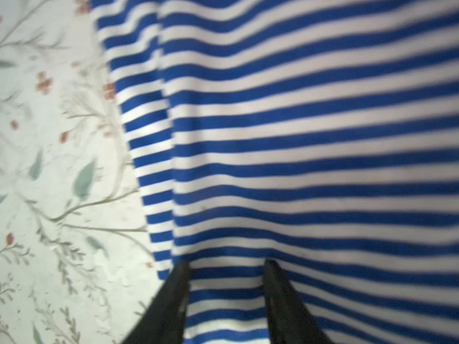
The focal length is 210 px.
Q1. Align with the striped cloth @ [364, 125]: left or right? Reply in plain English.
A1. My answer: right.

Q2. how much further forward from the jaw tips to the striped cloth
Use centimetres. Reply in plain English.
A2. Close to 1.1 cm.

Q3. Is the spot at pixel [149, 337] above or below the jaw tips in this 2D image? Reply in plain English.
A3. In the 2D image, the spot at pixel [149, 337] is below the jaw tips.

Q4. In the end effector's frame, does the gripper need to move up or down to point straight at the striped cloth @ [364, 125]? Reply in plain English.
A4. Shift up.

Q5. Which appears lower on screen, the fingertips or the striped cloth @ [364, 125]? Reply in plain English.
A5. In the picture, the fingertips appear lower than the striped cloth @ [364, 125].

